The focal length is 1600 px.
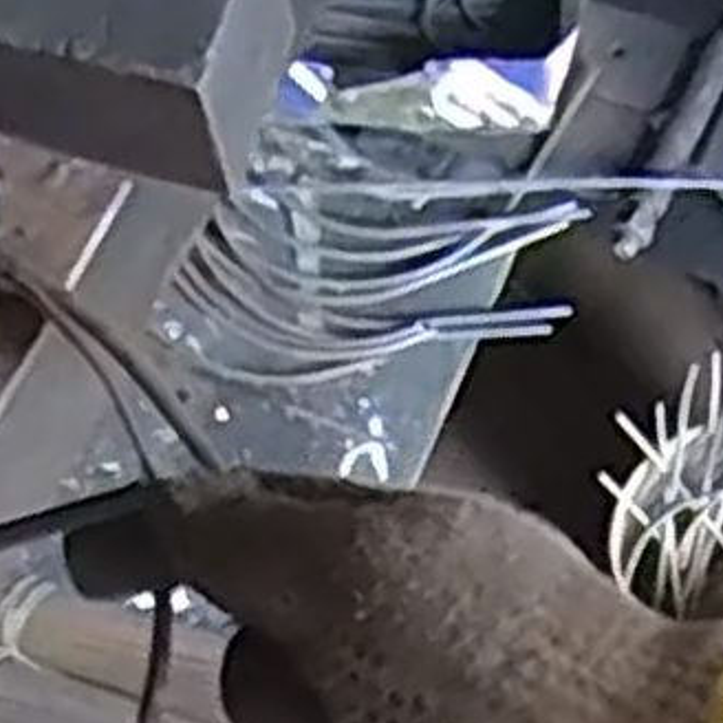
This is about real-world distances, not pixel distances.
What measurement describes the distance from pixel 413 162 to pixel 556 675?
0.759m

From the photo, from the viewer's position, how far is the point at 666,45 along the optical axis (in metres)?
1.024

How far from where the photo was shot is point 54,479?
0.963 metres

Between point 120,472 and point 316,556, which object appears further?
point 120,472

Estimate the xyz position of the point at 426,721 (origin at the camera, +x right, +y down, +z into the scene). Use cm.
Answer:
(1.1, 6.4, 28.0)

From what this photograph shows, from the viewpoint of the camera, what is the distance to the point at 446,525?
0.298m

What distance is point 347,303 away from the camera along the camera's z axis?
99.1cm

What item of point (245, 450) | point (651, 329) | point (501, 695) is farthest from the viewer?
point (651, 329)

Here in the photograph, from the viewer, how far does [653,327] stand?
52.62 inches

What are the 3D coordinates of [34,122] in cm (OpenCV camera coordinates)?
(-7.7, -5.6, 39.3)

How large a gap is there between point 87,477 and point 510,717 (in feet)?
2.340

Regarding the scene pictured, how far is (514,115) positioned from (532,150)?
0.090ft

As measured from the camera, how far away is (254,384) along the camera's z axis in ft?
3.176

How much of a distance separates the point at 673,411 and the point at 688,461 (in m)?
0.040

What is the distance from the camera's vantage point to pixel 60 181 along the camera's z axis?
39.4cm

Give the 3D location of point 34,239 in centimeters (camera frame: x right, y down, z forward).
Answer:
(-7.7, -2.8, 38.8)

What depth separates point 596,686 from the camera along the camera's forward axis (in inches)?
10.93

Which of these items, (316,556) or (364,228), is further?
(364,228)

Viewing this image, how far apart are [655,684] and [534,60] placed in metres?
0.746

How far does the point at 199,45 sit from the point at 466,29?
698mm

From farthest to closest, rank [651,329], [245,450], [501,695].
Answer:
[651,329] → [245,450] → [501,695]

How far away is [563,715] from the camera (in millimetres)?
276

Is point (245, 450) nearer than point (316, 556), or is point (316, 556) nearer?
point (316, 556)
